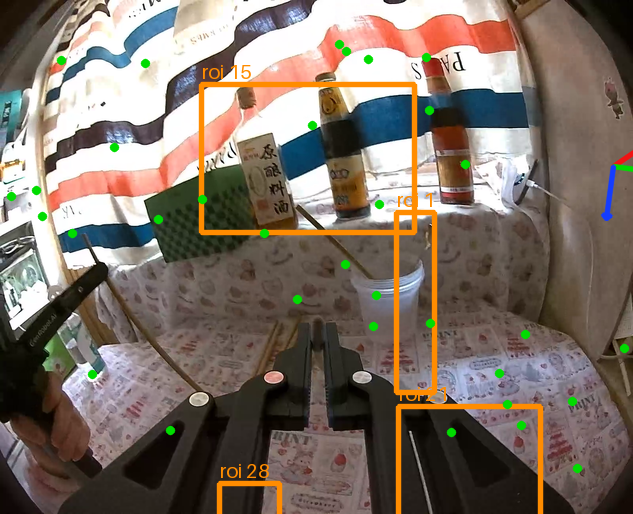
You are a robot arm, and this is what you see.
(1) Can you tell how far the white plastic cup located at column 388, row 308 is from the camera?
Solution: 285mm
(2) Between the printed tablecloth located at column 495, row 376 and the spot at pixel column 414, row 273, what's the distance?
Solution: 164mm
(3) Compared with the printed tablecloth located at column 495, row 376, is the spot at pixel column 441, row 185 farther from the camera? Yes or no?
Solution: yes
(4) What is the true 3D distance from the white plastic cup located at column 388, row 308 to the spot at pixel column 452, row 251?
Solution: 146mm
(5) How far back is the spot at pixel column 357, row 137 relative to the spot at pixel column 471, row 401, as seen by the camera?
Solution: 137mm
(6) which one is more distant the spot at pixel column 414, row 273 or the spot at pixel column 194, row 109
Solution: the spot at pixel column 194, row 109
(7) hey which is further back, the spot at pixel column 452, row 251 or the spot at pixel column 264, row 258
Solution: the spot at pixel column 264, row 258
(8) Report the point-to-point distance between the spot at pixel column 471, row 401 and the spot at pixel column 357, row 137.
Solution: 378mm
